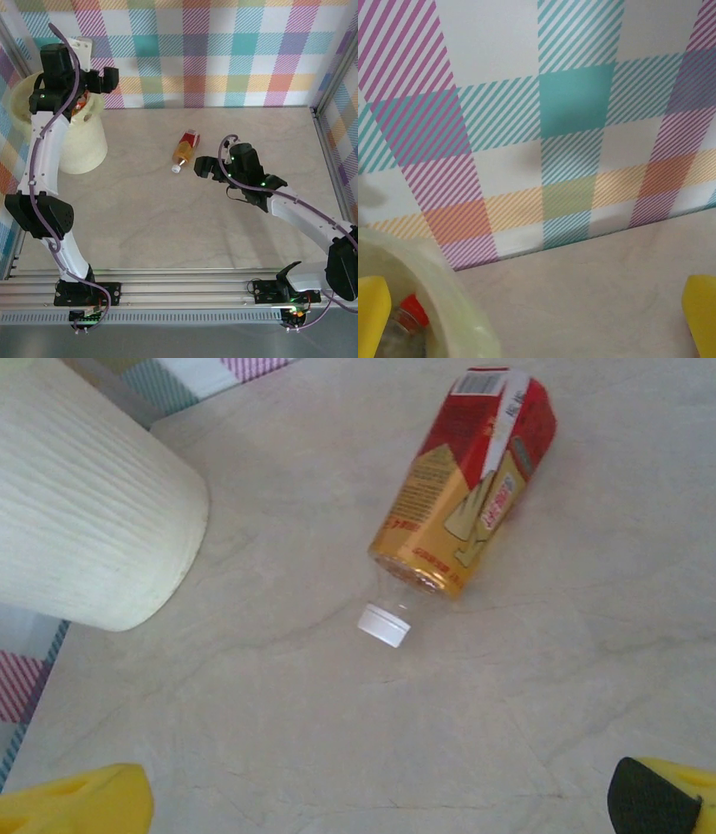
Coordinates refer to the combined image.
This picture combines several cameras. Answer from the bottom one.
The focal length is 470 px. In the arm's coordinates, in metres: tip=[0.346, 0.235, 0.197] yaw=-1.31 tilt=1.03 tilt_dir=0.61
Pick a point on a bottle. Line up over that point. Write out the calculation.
Bottle: at (467, 503)
Going straight down, the gripper lands at: (564, 820)
Offset right in the image ≈ -0.010 m
Offset up in the image ≈ 0.166 m
Image right, in the arm's axes = (cos(yaw), sin(yaw)) = (cos(-1.31), sin(-1.31)) = (0.258, -0.966)
Image up, in the arm's axes = (-sin(yaw), cos(yaw)) = (0.966, 0.258)
Move = offset right * image right + offset up * image up = -0.010 * (0.258, -0.966) + 0.166 * (0.966, 0.258) = (0.158, 0.052) m
Target = tip + move = (0.346, 0.235) + (0.158, 0.052) = (0.504, 0.287) m
Length of the move = sqrt(0.158^2 + 0.052^2) = 0.166 m
Lined up already (within 0.02 m)? 0.166 >= 0.02, so no
